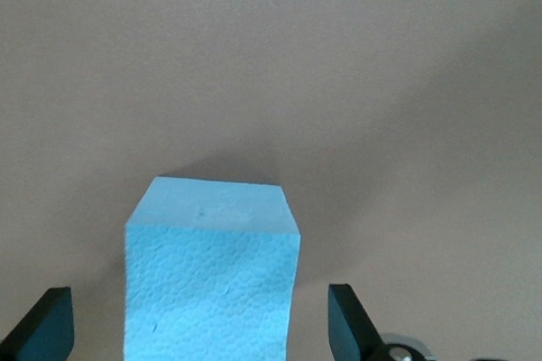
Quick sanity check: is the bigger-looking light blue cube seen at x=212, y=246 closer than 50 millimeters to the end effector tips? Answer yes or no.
Yes
